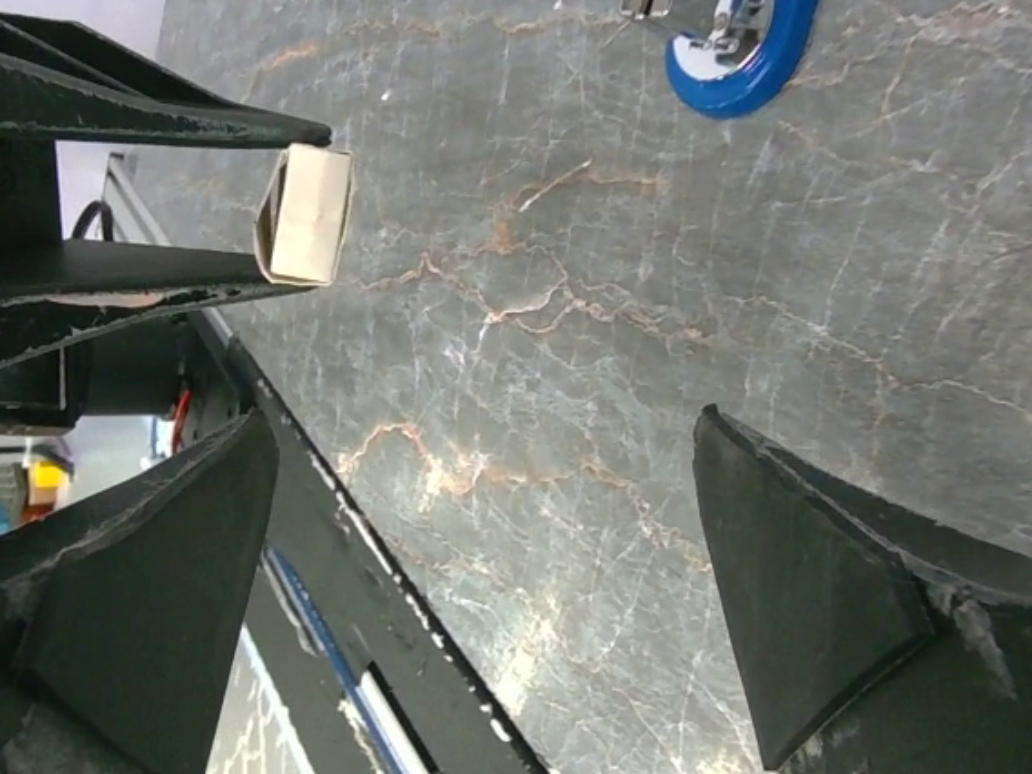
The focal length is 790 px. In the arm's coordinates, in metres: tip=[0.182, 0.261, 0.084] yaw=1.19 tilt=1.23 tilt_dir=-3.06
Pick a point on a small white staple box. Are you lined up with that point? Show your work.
Small white staple box: at (304, 215)
Where the gripper would land if lowered vertically: (719, 429)
Gap right in the image ~ -0.038 m
Gap up in the image ~ 0.047 m
Image right, in the arm's axes = (cos(yaw), sin(yaw)) = (cos(1.19), sin(1.19)) = (0.372, 0.928)
Image up, in the arm's axes = (-sin(yaw), cos(yaw)) = (-0.928, 0.372)
Move = gap right * image right + gap up * image up = -0.038 * (0.372, 0.928) + 0.047 * (-0.928, 0.372) = (-0.058, -0.018) m
Goal = tip + move = (0.182, 0.261) + (-0.058, -0.018) = (0.124, 0.243) m
Distance to move = sqrt((-0.058)**2 + (-0.018)**2) = 0.061 m
Lined up (within 0.02 m)? 0.061 >= 0.02, so no
